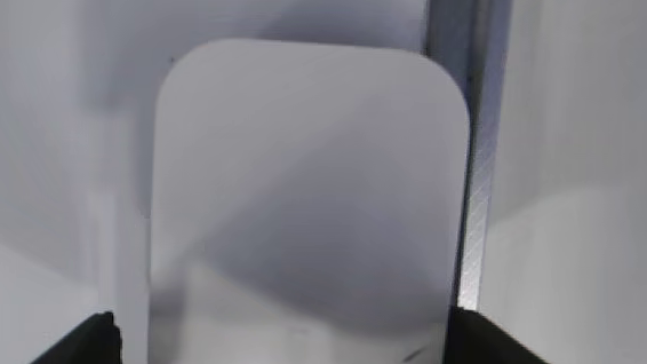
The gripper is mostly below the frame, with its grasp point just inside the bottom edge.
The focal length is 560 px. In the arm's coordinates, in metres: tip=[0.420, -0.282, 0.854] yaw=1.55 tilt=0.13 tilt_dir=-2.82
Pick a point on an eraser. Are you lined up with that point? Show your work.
Eraser: pixel (304, 273)
Where the gripper would land: (278, 346)
Offset right in the image ≈ 0.006 m
Offset up in the image ≈ 0.018 m
Image right, in the arm's axes = (cos(yaw), sin(yaw)) = (cos(1.55), sin(1.55)) = (0.021, 1.000)
Image up, in the arm's axes = (-sin(yaw), cos(yaw)) = (-1.000, 0.021)
Move = offset right × image right + offset up × image up = 0.006 × (0.021, 1.000) + 0.018 × (-1.000, 0.021) = (-0.018, 0.006) m
Goal = tip + move = (0.420, -0.282) + (-0.018, 0.006) = (0.402, -0.276) m
Length of the move = √((-0.018)² + 0.006²) = 0.019 m
Lined up (within 0.02 m)? 0.019 < 0.02, so yes
